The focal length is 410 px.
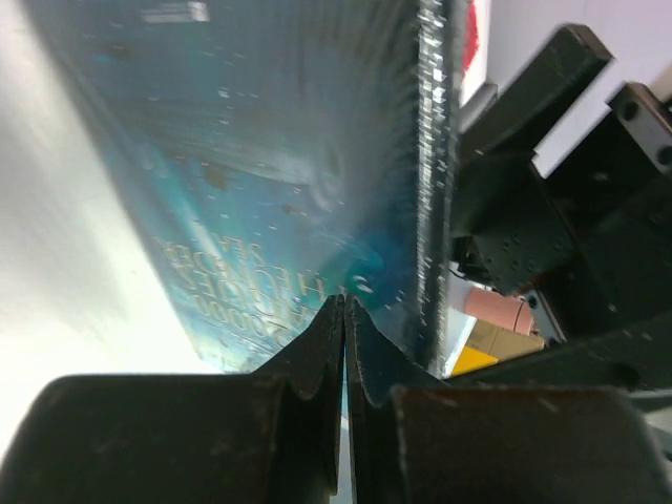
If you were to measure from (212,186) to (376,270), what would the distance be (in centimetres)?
7.6

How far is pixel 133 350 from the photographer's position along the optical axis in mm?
223

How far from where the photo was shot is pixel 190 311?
0.755 ft

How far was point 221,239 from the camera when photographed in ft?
0.595

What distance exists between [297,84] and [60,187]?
0.117m

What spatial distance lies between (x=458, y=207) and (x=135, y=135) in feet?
0.460

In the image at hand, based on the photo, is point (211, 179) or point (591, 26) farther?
point (591, 26)

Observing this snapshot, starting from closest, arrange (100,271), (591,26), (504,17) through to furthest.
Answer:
(100,271), (591,26), (504,17)

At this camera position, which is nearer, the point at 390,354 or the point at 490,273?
the point at 390,354

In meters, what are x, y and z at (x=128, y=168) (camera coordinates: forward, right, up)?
(0.180, -0.094, 0.037)

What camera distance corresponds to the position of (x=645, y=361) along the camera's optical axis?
112mm

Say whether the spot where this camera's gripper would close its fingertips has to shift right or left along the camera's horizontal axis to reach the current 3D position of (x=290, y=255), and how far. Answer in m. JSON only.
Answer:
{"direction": "left", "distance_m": 0.021}

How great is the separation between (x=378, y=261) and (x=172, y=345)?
0.162m

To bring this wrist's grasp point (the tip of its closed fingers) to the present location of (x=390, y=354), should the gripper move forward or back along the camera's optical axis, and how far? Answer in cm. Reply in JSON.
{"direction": "back", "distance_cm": 5.9}

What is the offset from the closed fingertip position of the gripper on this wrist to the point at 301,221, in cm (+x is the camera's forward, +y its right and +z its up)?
(0.5, -1.6, 3.1)

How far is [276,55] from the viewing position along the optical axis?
0.396 ft

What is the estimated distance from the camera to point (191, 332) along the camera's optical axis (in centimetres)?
24.6

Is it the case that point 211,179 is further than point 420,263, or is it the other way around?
point 211,179

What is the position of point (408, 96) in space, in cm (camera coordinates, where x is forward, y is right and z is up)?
(10.8, 1.8, 4.1)

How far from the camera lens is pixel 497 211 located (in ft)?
0.625

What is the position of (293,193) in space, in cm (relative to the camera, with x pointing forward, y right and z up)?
(15.0, -1.8, 2.2)

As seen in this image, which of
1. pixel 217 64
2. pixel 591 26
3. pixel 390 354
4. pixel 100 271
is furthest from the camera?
pixel 591 26

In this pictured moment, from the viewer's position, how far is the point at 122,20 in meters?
0.140

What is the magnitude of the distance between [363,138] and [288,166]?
0.111 feet

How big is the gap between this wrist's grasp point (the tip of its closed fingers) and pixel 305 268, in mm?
24

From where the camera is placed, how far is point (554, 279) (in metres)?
0.174

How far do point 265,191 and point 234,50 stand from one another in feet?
0.162
